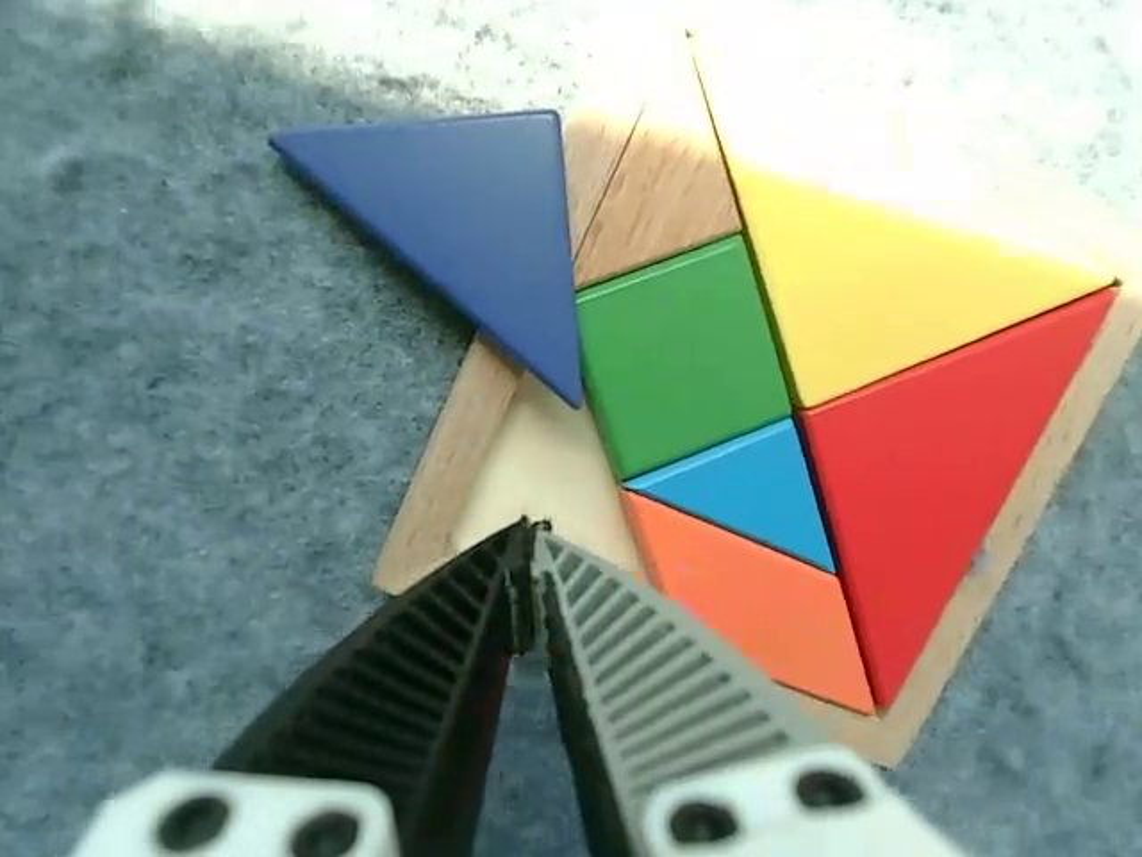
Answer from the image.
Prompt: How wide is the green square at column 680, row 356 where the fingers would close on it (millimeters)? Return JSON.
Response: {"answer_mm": 35}

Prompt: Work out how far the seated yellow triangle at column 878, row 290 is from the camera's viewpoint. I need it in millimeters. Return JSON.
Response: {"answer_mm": 150}

